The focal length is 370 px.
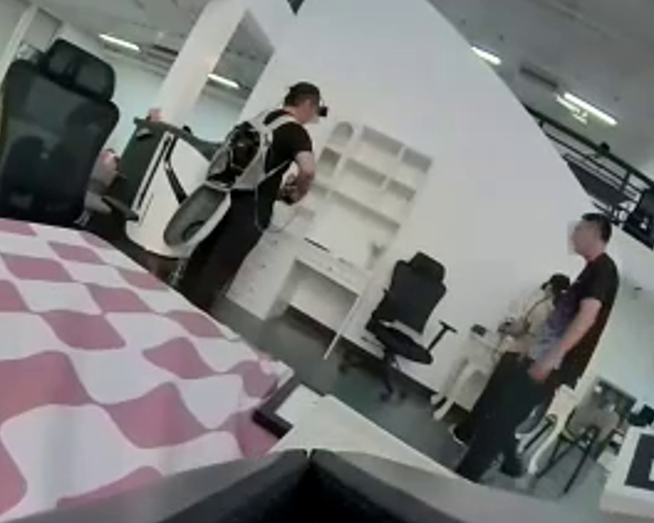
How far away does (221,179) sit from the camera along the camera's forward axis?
2.012 m

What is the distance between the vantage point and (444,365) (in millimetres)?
3109

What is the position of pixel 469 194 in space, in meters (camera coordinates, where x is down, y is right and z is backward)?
(-0.571, 1.219, -3.091)

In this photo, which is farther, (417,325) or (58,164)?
(417,325)

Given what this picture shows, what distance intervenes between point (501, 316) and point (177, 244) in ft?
8.669

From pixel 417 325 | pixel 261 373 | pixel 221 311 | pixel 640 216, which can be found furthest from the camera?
pixel 640 216

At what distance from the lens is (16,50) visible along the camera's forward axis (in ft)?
13.011

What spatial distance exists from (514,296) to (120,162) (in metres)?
3.235

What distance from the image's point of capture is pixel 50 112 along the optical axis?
3.911 feet

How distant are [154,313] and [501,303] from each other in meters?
3.143

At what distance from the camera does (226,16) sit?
2.656 meters

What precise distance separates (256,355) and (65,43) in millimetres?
1490

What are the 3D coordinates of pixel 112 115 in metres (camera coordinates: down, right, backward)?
(-0.638, -0.917, -1.411)

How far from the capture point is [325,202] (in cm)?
319.8

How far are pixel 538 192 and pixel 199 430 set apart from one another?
11.319 ft

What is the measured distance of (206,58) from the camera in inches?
105.55

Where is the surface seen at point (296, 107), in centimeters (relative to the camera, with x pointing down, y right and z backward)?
(-88.7, -17.2, -206.1)

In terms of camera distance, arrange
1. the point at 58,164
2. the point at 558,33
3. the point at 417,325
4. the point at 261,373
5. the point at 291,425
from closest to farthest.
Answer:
the point at 291,425, the point at 261,373, the point at 58,164, the point at 417,325, the point at 558,33

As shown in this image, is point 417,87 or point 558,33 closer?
point 417,87

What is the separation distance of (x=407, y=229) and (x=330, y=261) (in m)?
0.773

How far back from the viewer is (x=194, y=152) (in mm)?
2286

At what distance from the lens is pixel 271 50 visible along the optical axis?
3.501m

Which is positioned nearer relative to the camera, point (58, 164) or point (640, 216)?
point (58, 164)
